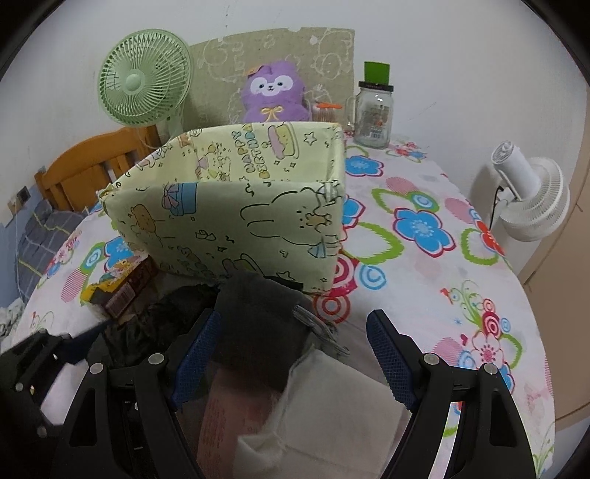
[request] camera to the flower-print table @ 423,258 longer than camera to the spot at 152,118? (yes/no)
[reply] No
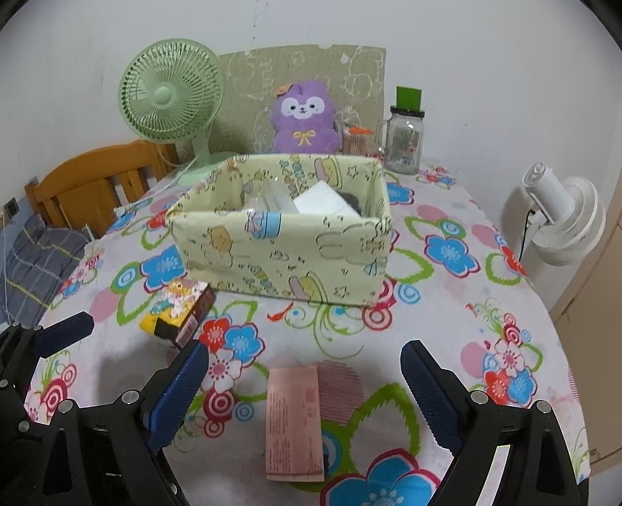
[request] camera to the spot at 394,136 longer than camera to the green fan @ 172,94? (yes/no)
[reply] Yes
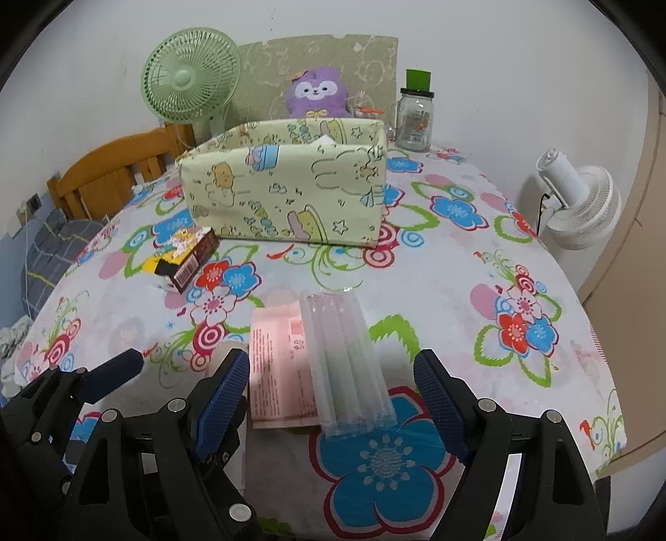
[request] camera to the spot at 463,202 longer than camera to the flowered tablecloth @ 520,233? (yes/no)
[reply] Yes
